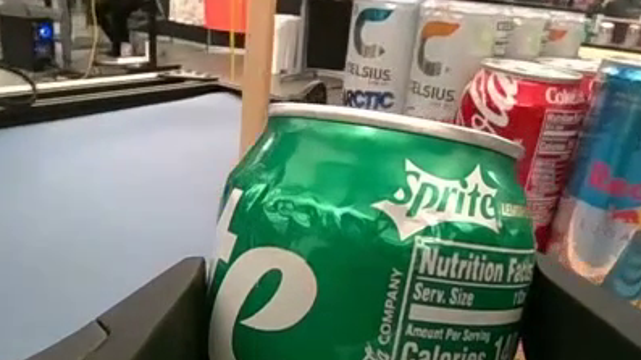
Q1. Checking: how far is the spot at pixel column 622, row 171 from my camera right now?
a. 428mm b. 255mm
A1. b

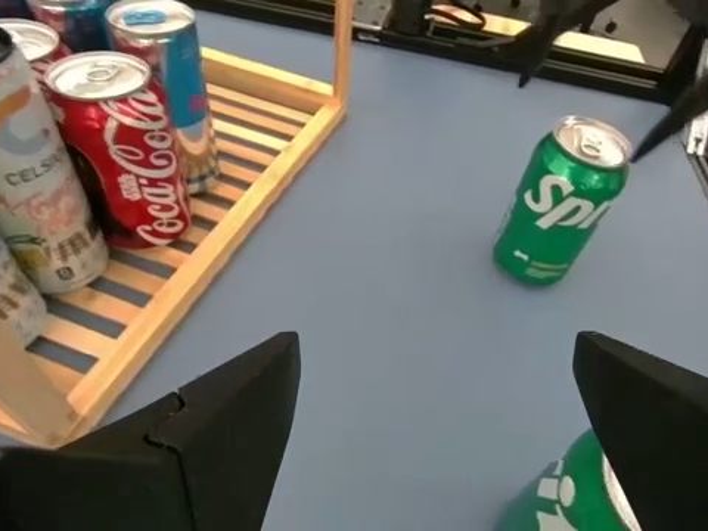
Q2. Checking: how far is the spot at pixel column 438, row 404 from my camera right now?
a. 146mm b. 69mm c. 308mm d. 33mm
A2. c

